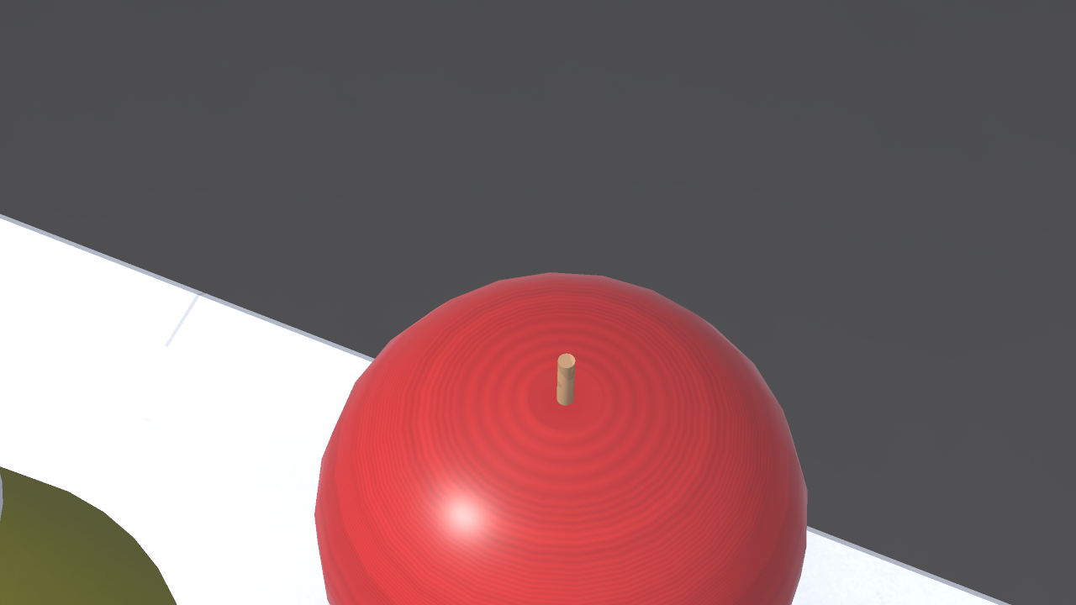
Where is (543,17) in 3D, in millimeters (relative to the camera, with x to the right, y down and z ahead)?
(3, -148, 1439)

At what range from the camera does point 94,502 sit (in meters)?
0.477

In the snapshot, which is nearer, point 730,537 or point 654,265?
point 730,537

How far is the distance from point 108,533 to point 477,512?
91 mm

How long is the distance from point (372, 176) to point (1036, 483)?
36.0cm

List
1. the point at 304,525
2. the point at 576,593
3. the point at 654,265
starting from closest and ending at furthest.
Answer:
the point at 576,593, the point at 304,525, the point at 654,265

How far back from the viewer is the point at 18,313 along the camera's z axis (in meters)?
0.498

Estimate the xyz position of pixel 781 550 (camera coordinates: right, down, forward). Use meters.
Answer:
(0.037, 0.037, 0.416)

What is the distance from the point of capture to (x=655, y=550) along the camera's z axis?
1.312 feet

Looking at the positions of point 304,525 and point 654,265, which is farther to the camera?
point 654,265

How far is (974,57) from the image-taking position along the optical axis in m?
1.427

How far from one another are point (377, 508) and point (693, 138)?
99.9 centimetres

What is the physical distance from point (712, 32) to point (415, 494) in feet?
3.442

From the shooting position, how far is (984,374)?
4.328ft

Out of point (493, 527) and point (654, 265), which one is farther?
point (654, 265)

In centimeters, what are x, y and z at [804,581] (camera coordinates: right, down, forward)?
(4.5, 4.7, 46.9)

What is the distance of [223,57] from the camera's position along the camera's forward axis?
1.422 metres

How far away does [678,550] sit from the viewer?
40.1 centimetres

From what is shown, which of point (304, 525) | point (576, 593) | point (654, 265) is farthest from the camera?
point (654, 265)

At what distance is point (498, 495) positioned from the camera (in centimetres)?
40.0

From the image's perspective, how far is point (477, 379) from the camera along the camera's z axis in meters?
0.409

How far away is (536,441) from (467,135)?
100.0cm

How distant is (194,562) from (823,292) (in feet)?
2.944
